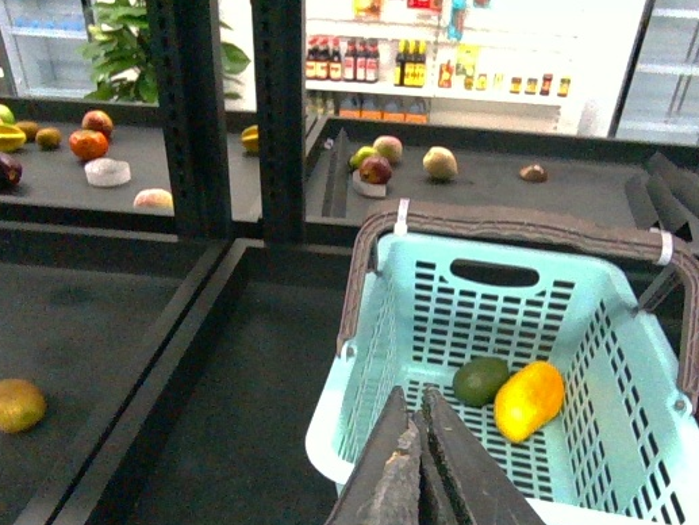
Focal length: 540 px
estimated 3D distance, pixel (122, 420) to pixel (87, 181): 89.6 cm.
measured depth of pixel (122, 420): 55.2 cm.
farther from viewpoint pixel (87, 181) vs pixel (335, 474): Pixel (87, 181).
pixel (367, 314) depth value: 49.8 cm.
